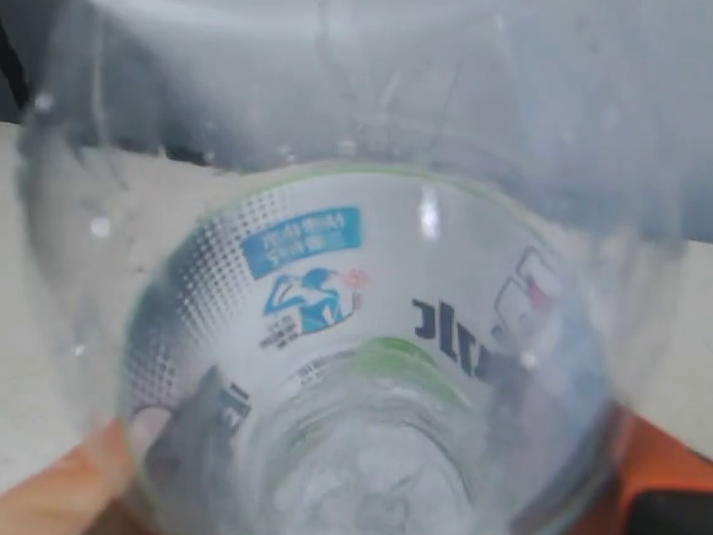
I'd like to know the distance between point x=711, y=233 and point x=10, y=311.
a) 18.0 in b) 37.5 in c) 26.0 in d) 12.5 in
c
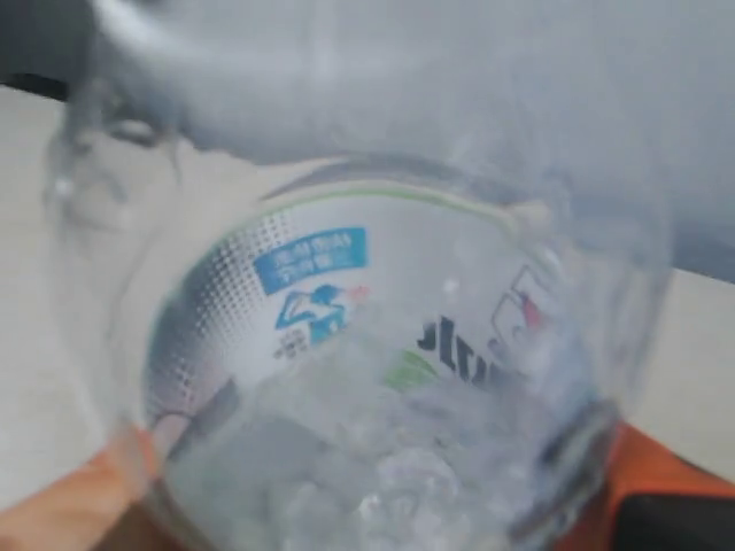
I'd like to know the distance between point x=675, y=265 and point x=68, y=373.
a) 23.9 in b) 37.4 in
a
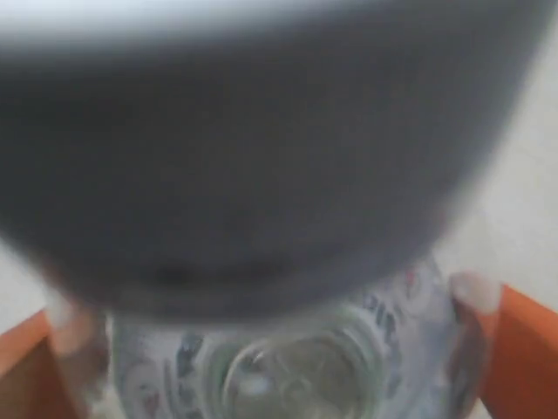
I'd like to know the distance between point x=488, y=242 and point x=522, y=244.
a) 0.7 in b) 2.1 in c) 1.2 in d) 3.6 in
a
